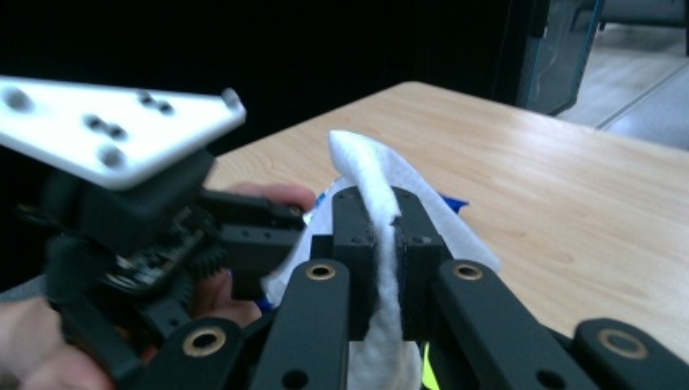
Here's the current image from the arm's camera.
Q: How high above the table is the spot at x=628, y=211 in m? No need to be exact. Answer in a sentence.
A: It's 0.00 m up.
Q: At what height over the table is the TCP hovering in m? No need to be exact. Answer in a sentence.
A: The drop is 0.16 m.
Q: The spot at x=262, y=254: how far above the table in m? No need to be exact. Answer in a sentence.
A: Its height is 0.12 m.
